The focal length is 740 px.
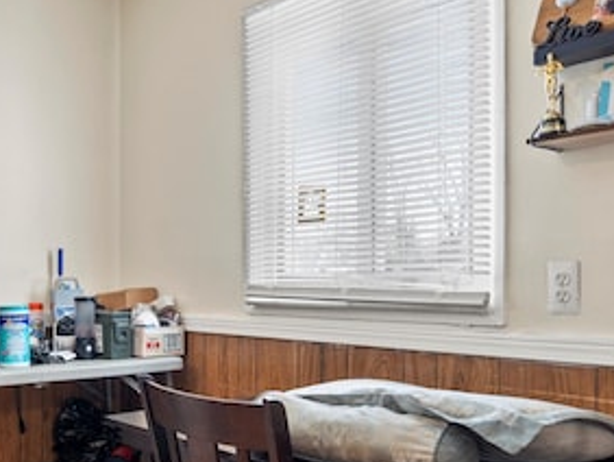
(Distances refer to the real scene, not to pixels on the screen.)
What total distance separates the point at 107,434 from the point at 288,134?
148cm

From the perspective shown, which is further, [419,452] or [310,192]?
[310,192]

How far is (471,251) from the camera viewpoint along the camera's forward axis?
2.10 meters

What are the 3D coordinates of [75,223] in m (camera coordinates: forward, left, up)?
(3.23, 1.05, 0.04)

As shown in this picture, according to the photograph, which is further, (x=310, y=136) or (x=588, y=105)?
(x=310, y=136)

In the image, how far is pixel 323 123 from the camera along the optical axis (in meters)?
2.52

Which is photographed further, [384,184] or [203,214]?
[203,214]

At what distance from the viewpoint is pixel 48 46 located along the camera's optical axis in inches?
126

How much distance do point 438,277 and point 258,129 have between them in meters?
0.95

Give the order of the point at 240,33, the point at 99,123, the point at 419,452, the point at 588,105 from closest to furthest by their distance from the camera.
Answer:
the point at 419,452
the point at 588,105
the point at 240,33
the point at 99,123

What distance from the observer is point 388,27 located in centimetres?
233

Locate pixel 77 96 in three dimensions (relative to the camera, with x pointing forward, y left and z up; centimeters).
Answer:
(329, 105, 61)

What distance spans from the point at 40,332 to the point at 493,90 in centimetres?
199

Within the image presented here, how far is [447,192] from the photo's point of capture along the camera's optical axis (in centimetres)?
216

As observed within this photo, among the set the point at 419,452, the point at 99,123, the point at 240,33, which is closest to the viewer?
the point at 419,452

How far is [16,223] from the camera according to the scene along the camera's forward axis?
3.02 meters

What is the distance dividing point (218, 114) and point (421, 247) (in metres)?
1.09

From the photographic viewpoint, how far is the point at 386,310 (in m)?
2.28

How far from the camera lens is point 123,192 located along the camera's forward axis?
11.1 feet

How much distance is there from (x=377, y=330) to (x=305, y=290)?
0.35m

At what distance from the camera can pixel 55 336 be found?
110 inches

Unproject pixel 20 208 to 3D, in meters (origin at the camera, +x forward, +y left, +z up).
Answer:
(3.04, 1.23, 0.10)

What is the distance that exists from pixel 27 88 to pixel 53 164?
35 centimetres
